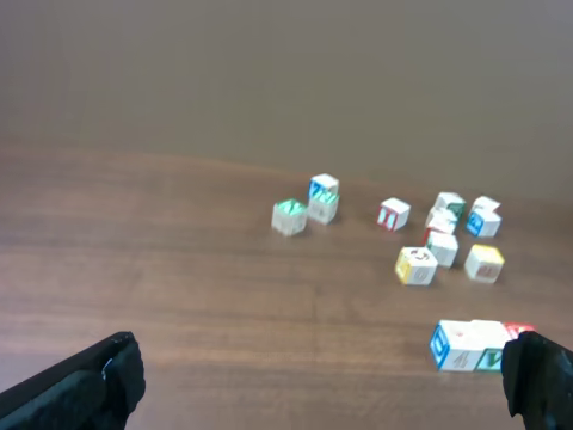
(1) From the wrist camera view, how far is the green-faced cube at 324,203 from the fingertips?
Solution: 39.7 centimeters
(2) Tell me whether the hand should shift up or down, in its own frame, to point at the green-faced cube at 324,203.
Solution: down
